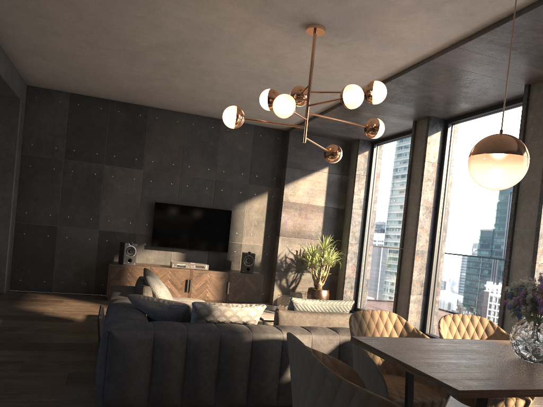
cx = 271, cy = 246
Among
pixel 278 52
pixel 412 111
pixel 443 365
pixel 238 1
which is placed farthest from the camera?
pixel 412 111

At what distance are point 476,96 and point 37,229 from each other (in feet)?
20.6

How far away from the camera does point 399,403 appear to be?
2.34m

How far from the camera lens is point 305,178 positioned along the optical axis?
8.16 meters

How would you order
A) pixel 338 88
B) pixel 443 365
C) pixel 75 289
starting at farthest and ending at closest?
pixel 75 289 → pixel 338 88 → pixel 443 365

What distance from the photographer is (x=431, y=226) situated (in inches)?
251

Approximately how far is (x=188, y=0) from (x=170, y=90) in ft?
8.94

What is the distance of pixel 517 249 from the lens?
475cm

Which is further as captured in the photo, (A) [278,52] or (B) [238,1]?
(A) [278,52]

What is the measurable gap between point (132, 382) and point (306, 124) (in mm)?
2551

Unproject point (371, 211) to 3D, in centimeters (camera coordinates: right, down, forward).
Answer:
(173, -61, 805)

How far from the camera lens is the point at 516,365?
2.02m

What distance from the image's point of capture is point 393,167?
7.54 metres

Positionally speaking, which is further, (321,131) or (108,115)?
(321,131)

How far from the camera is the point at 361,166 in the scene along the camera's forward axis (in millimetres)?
8112

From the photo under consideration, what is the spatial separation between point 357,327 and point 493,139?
1.28 m

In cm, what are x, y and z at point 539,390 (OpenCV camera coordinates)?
(97, 52, 169)

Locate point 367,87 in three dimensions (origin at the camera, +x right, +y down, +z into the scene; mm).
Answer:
(795, -1323, 3889)

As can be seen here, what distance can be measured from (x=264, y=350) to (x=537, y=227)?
3.11 meters

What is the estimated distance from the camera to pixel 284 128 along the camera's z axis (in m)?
8.05

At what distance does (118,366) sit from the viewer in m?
2.76

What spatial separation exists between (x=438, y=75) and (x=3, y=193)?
5.88 metres

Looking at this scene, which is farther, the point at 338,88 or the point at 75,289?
the point at 75,289
